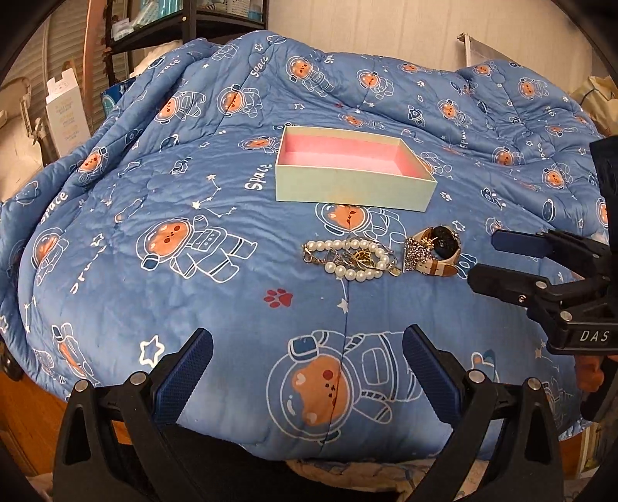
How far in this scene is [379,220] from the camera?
0.26m

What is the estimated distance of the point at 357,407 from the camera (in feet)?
0.42

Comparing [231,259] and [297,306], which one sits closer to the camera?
[297,306]

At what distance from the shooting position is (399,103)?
0.49 metres

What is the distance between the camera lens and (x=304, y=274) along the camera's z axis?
199 mm

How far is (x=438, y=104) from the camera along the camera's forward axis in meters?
0.50

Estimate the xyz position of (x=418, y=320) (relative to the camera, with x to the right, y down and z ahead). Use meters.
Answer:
(0.090, 0.049, 0.174)

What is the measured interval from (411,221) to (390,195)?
0.04m

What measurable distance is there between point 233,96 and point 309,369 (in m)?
0.53

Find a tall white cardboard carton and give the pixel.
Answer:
[67,115]

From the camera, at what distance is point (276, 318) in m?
0.17

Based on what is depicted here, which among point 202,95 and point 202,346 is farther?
point 202,95

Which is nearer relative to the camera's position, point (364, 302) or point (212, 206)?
point (364, 302)

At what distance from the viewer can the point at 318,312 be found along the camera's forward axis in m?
0.17

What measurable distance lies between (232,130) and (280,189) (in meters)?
0.28

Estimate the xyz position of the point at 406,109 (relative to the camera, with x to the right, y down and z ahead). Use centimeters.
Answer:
(25.8, -39.5, 48.9)

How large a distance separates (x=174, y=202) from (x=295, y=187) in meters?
0.16

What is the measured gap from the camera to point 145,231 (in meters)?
0.22
